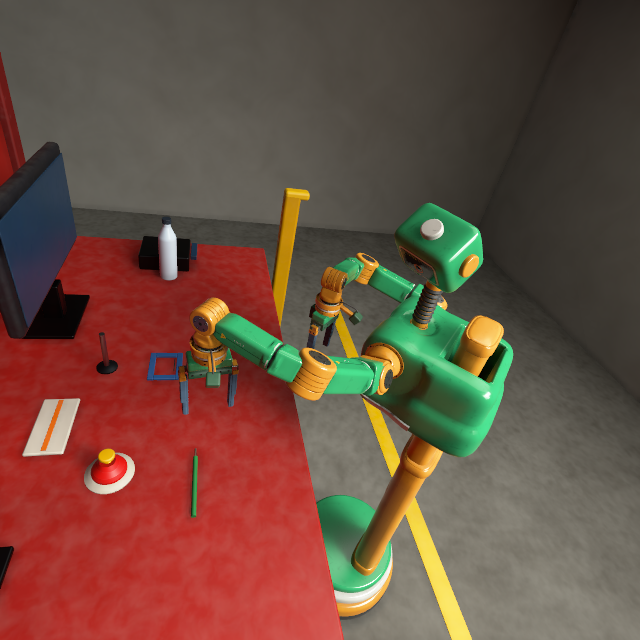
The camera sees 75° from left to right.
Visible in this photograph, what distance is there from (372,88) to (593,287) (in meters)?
2.43

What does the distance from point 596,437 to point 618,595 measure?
0.97m

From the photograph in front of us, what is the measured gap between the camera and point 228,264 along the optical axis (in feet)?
6.21

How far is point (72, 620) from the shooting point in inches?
30.65

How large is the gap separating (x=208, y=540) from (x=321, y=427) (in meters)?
1.30

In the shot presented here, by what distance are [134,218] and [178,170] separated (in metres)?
0.58

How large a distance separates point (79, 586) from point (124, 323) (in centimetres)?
84.2

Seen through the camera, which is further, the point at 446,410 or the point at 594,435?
the point at 594,435

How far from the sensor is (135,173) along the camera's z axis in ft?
11.71

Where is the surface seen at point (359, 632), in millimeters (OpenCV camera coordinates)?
(143, 1131, 1500)

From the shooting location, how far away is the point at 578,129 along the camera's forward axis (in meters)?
3.41

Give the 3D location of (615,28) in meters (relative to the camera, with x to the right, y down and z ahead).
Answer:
(2.221, -2.191, 3.115)

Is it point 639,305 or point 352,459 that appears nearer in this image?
point 352,459

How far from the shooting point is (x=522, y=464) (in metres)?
2.26

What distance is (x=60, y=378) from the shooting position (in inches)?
47.86

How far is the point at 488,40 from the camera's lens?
3.49 meters

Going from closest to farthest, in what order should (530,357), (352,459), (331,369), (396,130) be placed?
(331,369) → (352,459) → (530,357) → (396,130)

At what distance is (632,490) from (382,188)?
3.10 m

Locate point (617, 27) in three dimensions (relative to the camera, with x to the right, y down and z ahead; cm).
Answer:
(222.5, -218.8, 310.0)

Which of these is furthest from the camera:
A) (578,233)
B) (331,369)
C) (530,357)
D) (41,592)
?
(578,233)

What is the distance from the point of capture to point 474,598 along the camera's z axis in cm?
166.4

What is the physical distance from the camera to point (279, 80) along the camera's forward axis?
11.017ft
